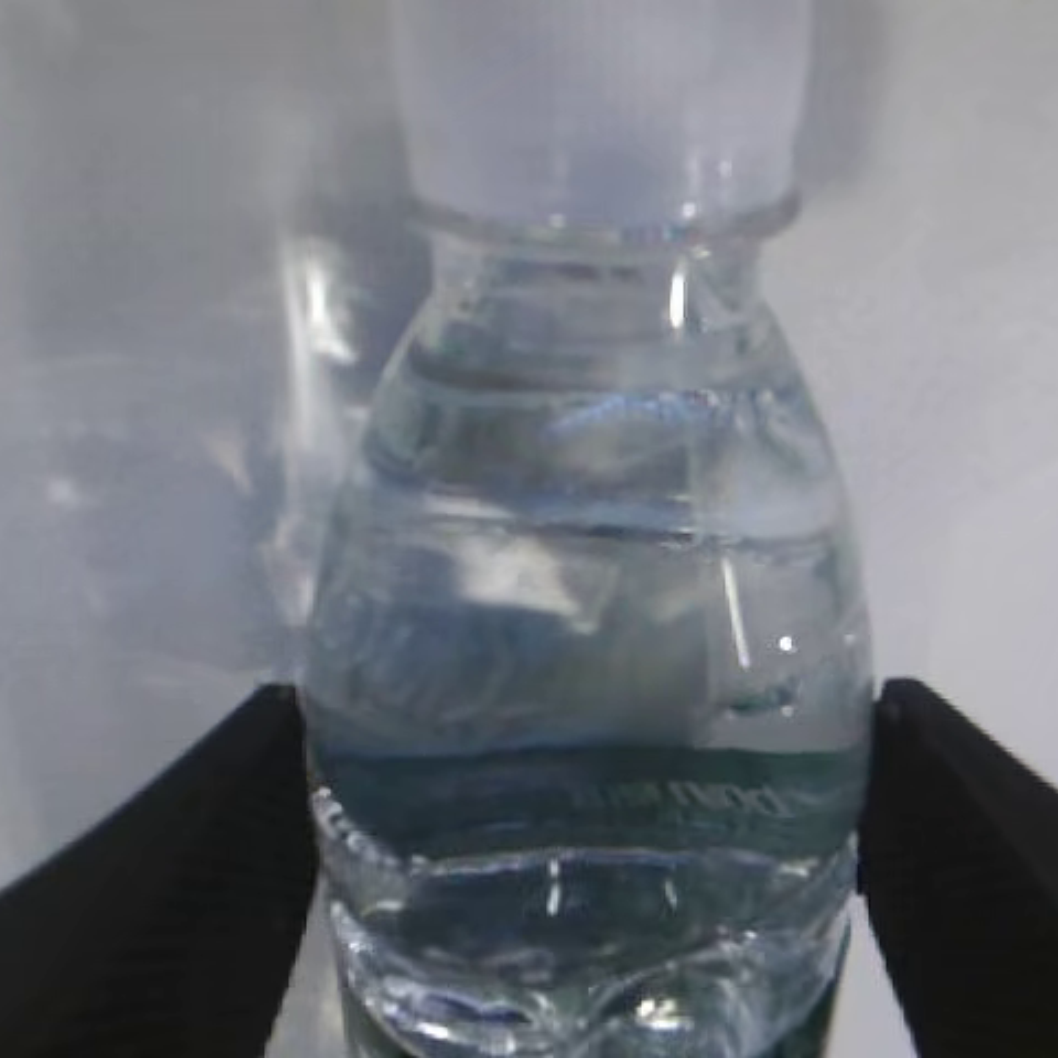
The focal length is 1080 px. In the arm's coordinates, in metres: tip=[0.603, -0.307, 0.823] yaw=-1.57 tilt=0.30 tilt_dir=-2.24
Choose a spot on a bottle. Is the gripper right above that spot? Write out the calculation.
Bottle: pixel (571, 450)
Going straight down, the gripper lands at: (545, 606)
Gap right in the picture ≈ 0.005 m
Gap up in the picture ≈ 0.018 m
Picture right, in the arm's axes = (cos(yaw), sin(yaw)) = (cos(-1.57), sin(-1.57)) = (0.001, -1.000)
Picture up, in the arm's axes = (-sin(yaw), cos(yaw)) = (1.000, 0.001)
Move = gap right · picture right + gap up · picture up = 0.005 · (0.001, -1.000) + 0.018 · (1.000, 0.001) = (0.018, -0.005) m
Goal = tip + move = (0.603, -0.307) + (0.018, -0.005) = (0.621, -0.312) m
Length of the move = √(0.018² + (-0.005)²) = 0.019 m
Lined up (within 0.02 m)? 0.019 < 0.02, so yes
